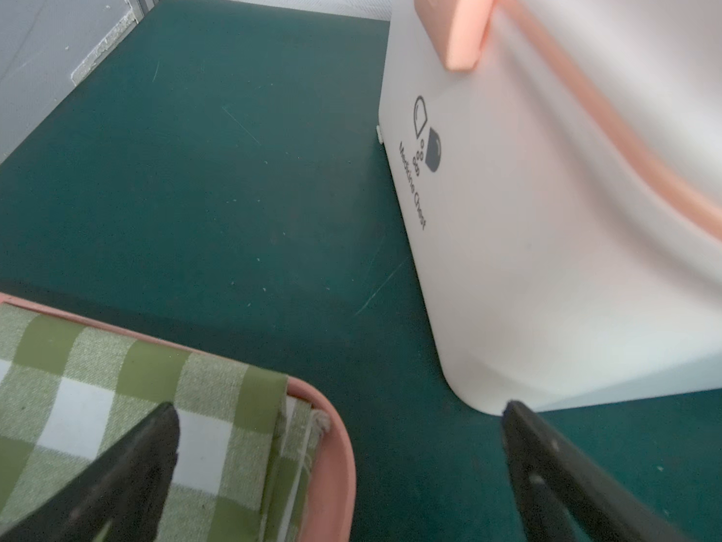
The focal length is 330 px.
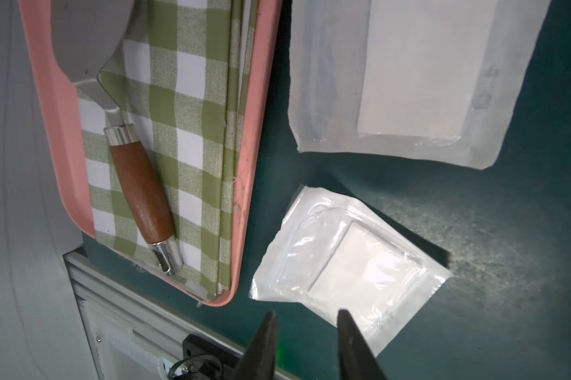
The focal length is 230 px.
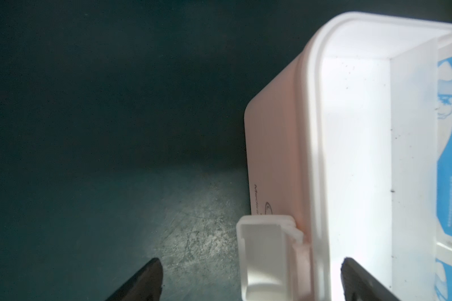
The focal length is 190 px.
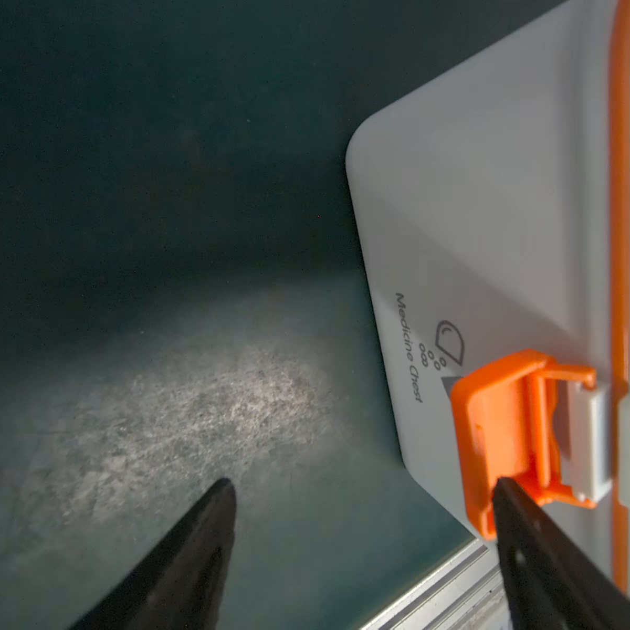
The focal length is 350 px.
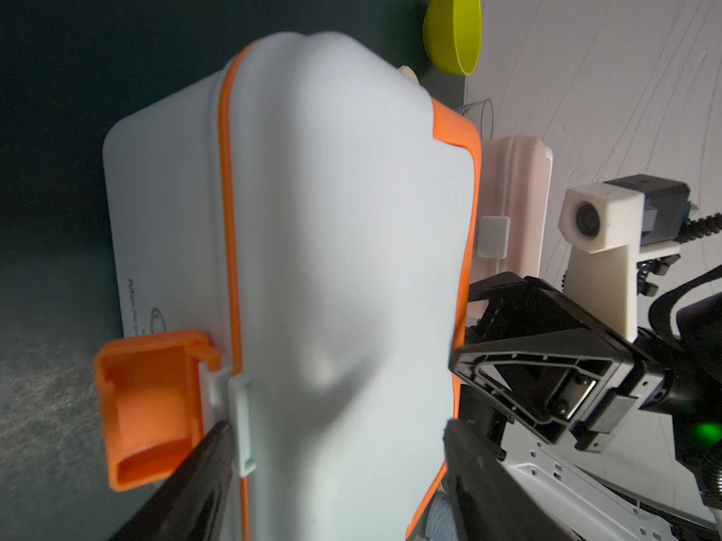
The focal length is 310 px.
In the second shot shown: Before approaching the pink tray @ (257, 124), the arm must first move 30 millimeters to the left and 62 millimeters up.
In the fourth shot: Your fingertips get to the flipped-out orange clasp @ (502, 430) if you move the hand 41 millimeters to the right, 11 millimeters up and 15 millimeters forward.
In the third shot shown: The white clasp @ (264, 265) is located 11 millimeters from the end effector's fingertips.
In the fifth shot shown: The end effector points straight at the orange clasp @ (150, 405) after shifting 63 millimeters to the left and 3 millimeters up.
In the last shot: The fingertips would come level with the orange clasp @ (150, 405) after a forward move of 11 millimeters.
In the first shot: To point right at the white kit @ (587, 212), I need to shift 53 millimeters to the right and 62 millimeters up.
